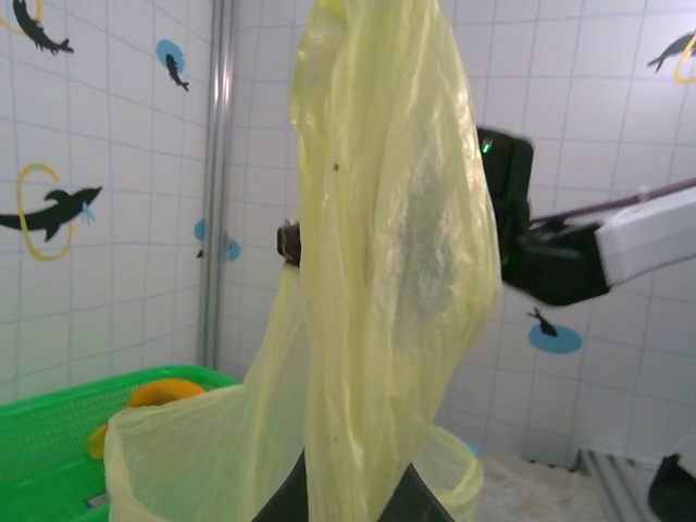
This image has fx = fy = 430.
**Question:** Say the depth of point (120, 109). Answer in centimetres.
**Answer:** 65.1 cm.

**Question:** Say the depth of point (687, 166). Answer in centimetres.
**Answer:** 64.3 cm.

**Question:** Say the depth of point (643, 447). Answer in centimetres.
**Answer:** 69.1 cm.

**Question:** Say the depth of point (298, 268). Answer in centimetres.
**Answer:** 22.7 cm.

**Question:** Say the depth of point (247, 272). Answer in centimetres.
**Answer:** 88.8 cm.

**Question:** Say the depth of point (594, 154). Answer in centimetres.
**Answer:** 67.8 cm.

